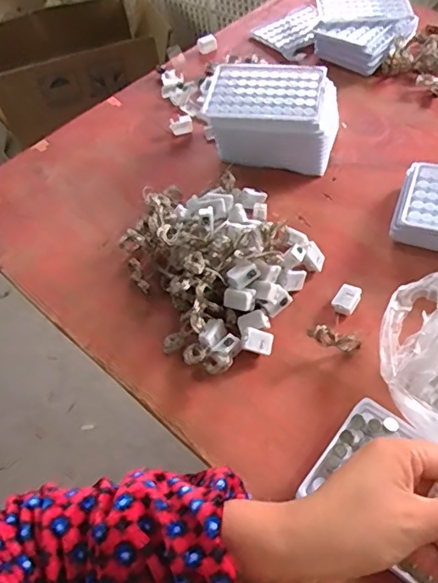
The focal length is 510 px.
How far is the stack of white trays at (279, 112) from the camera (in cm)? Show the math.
Opposite edges: (204, 118), (339, 118)
Real size ≈ 15.8 cm
Size in pixels = 339 - 204 = 135 px
Distance = focal length * real size / size in pixels = 510 * 15.8 / 135 = 59.7 cm
